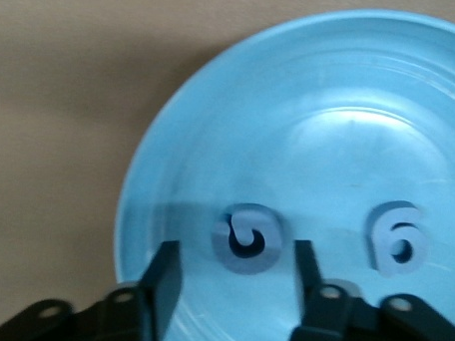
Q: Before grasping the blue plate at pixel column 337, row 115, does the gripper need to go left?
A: no
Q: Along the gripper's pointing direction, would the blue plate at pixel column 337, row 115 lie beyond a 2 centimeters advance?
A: no
